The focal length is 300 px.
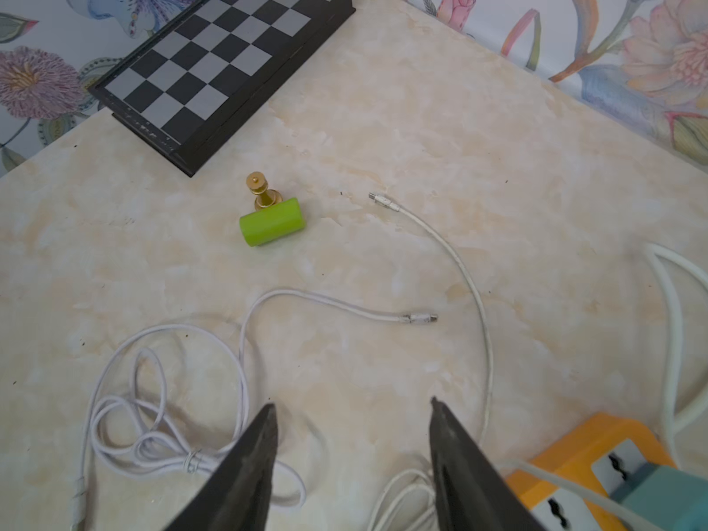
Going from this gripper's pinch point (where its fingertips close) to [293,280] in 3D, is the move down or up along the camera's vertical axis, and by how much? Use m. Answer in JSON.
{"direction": "up", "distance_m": 0.035}

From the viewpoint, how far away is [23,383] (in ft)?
0.887

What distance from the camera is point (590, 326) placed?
0.252 meters

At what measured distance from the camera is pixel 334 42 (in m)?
0.386

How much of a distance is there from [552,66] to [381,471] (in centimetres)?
45.1

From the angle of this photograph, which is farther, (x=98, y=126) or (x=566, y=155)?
(x=98, y=126)

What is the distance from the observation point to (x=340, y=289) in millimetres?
277

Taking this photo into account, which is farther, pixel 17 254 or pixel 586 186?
pixel 17 254

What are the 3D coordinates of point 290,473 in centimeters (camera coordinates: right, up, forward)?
(-4.8, -14.6, 23.0)

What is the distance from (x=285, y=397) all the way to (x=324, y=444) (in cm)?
4.6

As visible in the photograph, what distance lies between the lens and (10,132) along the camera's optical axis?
379 mm

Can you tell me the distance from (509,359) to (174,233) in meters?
0.338

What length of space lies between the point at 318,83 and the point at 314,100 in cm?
2.6

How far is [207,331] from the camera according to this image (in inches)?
10.32

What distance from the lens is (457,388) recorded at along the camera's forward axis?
0.244 metres

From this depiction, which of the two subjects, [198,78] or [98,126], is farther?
[98,126]

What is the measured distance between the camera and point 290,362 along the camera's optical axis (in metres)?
0.259

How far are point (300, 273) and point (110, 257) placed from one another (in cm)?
20.2

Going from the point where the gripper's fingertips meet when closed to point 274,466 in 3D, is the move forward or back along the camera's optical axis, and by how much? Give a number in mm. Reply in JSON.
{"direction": "back", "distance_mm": 17}

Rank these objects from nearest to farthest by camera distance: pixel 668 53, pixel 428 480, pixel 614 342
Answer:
pixel 428 480
pixel 614 342
pixel 668 53

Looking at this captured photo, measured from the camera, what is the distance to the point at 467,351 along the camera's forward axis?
25.2 centimetres

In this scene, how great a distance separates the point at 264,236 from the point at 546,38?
15.33 inches

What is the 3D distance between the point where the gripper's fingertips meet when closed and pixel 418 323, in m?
0.174

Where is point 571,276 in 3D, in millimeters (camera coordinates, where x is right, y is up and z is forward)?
(195, -8, 267)

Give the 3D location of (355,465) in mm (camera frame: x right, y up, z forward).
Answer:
(1, -142, 232)

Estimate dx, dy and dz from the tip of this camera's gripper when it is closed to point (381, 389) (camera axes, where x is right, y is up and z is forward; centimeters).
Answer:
(2.2, -4.7, 15.1)

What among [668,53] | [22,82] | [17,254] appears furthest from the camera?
[22,82]
